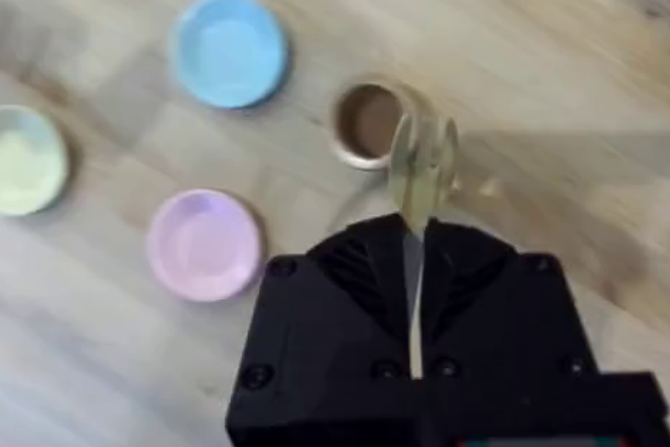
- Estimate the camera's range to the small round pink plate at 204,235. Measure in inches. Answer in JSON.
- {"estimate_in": 14.6}
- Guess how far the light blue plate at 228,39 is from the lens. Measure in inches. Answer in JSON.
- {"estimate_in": 14.5}
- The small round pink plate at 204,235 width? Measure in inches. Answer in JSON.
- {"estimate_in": 3.2}
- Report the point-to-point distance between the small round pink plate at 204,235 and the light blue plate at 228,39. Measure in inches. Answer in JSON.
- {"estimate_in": 5.5}
